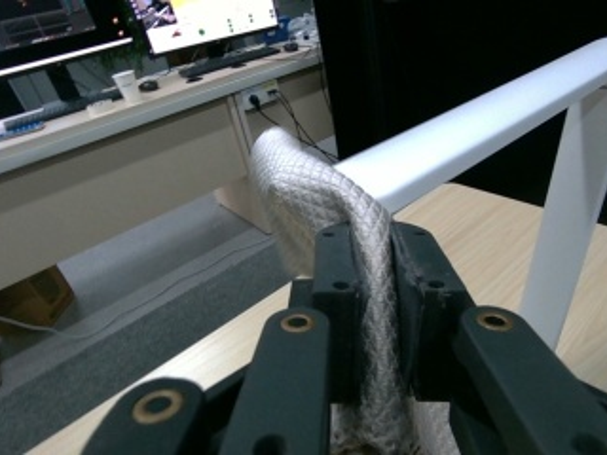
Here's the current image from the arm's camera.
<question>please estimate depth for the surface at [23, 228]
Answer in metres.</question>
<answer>About 1.41m</answer>
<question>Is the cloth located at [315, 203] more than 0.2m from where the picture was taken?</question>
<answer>Nope</answer>
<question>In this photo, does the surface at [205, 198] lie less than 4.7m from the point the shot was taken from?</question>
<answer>Yep</answer>
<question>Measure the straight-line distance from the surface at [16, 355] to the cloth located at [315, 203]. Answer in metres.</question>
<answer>About 1.96m</answer>
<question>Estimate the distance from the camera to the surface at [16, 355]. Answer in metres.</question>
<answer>About 1.66m</answer>
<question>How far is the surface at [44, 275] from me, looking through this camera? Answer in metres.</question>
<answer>About 1.79m</answer>
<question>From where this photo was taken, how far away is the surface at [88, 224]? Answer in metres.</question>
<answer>About 1.53m</answer>
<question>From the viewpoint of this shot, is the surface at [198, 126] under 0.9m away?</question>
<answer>Nope</answer>
